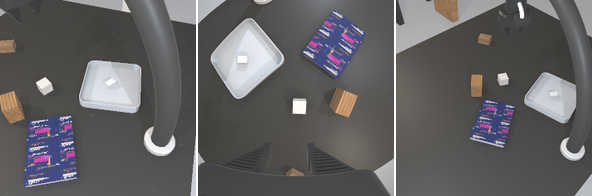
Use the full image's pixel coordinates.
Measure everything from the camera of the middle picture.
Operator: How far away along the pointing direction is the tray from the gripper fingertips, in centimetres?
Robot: 27.6
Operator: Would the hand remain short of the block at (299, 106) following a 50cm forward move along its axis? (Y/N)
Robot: N.
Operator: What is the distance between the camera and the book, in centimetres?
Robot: 32.8
